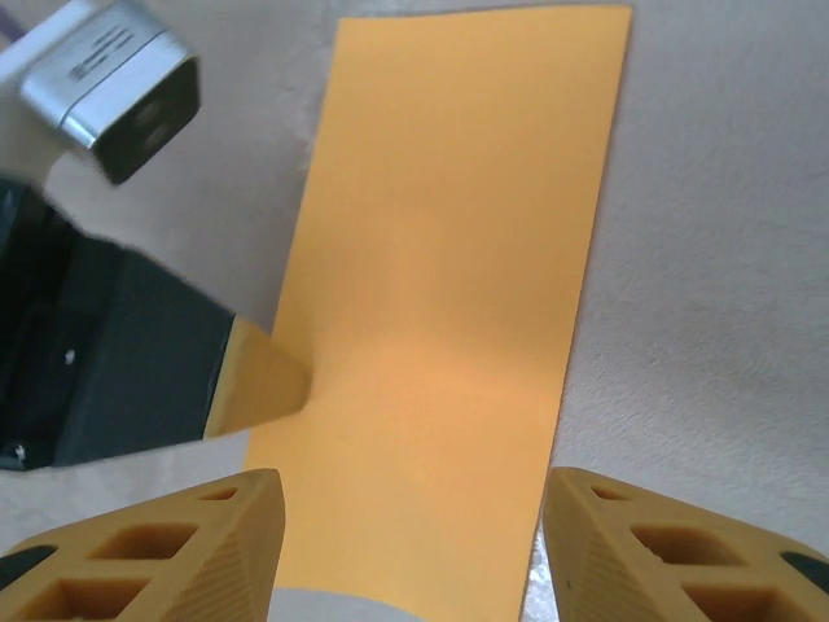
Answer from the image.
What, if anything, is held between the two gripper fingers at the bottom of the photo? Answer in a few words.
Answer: Nothing
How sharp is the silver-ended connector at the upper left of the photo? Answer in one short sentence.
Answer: It looks somewhat blurry and out of focus.
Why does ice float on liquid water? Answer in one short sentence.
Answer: Ice floats because it is less dense than liquid water.
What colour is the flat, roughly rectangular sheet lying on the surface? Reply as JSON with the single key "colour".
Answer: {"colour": "orange"}
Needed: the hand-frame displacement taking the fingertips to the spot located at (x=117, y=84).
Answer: left by 8.4 centimeters, up by 6.5 centimeters, forward by 8.4 centimeters
